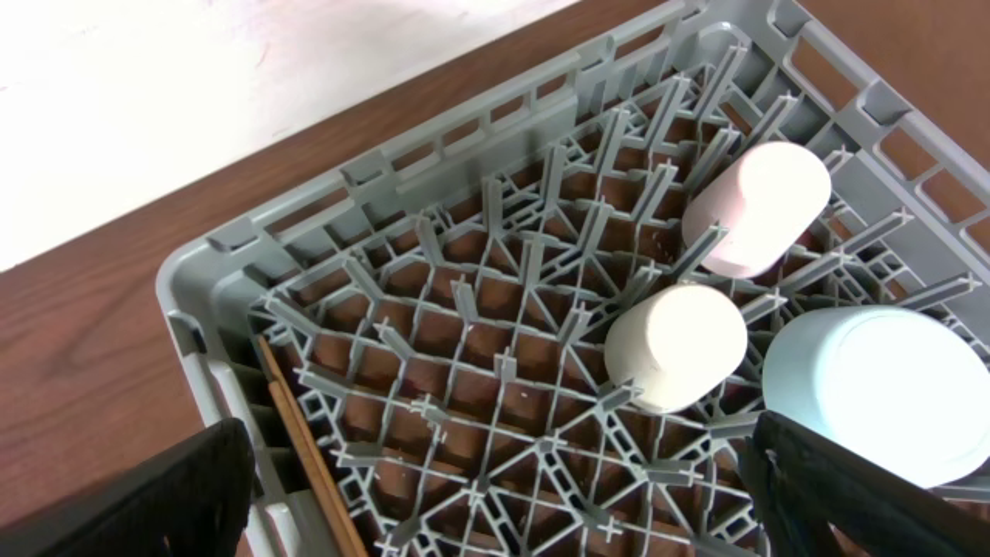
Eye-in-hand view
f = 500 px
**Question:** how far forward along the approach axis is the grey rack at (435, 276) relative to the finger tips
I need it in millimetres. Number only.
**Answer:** 291

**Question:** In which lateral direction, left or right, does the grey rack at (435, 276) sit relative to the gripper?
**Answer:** left

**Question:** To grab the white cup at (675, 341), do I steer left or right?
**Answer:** right

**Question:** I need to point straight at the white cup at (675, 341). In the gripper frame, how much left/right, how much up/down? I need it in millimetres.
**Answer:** right: 102, down: 77

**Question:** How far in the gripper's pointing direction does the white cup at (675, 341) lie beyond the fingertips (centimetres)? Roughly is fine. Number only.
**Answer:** 17

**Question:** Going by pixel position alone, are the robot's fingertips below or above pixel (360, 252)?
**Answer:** below

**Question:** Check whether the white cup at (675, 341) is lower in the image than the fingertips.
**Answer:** no

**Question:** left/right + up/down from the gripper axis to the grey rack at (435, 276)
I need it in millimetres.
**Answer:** left: 46, down: 94

